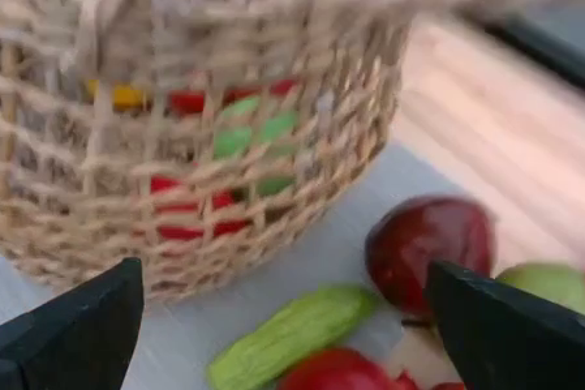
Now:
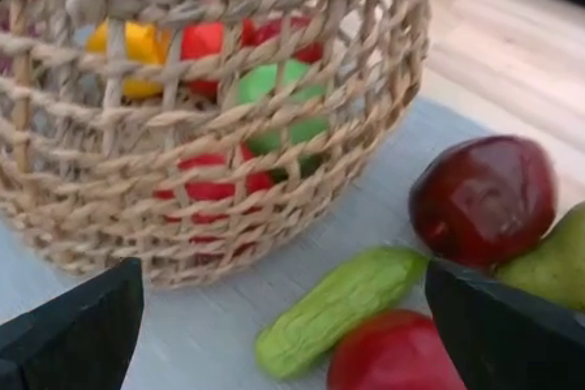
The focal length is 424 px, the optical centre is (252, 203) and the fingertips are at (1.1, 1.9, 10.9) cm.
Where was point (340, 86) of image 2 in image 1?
[310, 149]
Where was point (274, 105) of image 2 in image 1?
[246, 163]
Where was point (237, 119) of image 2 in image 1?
[212, 174]
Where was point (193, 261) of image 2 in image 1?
[159, 286]
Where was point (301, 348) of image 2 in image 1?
[252, 374]
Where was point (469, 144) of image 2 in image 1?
[425, 202]
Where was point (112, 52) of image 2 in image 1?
[99, 109]
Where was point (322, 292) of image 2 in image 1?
[276, 324]
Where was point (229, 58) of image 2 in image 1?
[209, 122]
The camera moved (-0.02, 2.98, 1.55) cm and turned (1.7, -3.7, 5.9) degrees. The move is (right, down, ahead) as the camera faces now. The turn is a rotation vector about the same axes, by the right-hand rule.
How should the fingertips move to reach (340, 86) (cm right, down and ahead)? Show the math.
Match in image 1: (310, 149)
Lens distortion: small
Without the rotation = (310, 149) rotated by (-1.7, 3.7, -5.9) degrees = (333, 154)
Shift in y = 154 - 86 = 68 px
Pixels from centre = 154 - 203 = -49 px
Depth = (focal length * move down - pixels from centre * move ahead) / shift = (424 * 2.98 - (-49) * 1.55) / 68 = (1263.52 - (-75.95)) / 68 = 1339.47 / 68 = 19.7 cm
Right of the camera = (x - centre x) * depth / focal length = (340 - 252) * 19.7 / 424 = 4.1 cm
Down from the camera = (y - centre y) * depth / focal length = (86 - 203) * 19.7 / 424 = -5.4 cm
From the fingertips = (right, down, depth) - fingertips = (4.1, -5.4, 19.7) - (1.1, 1.9, 10.9) = (3.0, -7.3, 8.8) cm
Between the fingers? no
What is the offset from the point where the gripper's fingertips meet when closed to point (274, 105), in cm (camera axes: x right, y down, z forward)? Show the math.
Match in image 1: (246, 163)
Lens distortion: small
Without the rotation = (246, 163) rotated by (-1.7, 3.7, -5.9) degrees = (270, 175)
Shift in y = 175 - 105 = 70 px
Pixels from centre = 175 - 203 = -28 px
Depth = (focal length * move down - pixels from centre * move ahead) / shift = (424 * 2.98 - (-28) * 1.55) / 70 = (1263.52 - (-43.4)) / 70 = 1306.92 / 70 = 18.7 cm
Right of the camera = (x - centre x) * depth / focal length = (274 - 252) * 18.7 / 424 = 1.0 cm
Down from the camera = (y - centre y) * depth / focal length = (105 - 203) * 18.7 / 424 = -4.3 cm
From the fingertips = (right, down, depth) - fingertips = (1.0, -4.3, 18.7) - (1.1, 1.9, 10.9) = (-0.1, -6.2, 7.8) cm
Between the fingers? no
